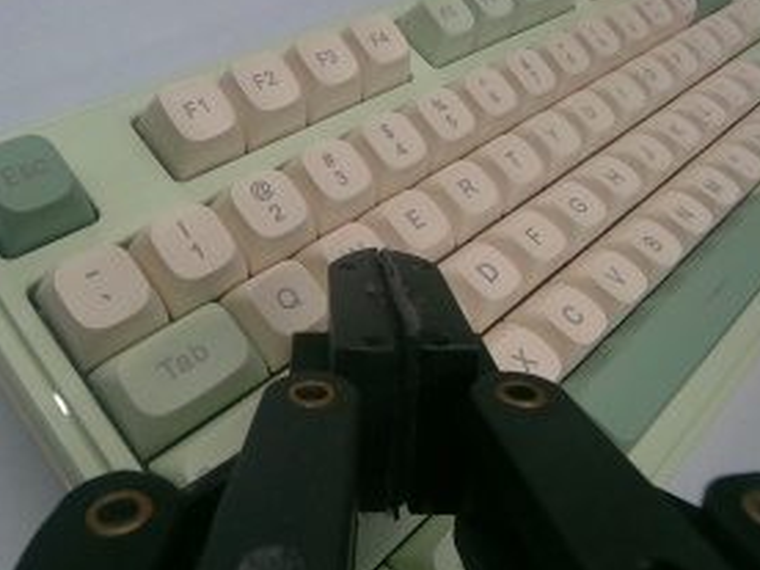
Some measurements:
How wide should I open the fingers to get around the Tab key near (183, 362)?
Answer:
0.7 inches.
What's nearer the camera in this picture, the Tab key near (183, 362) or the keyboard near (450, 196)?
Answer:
The Tab key.
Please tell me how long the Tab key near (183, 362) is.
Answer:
1.0 inches.
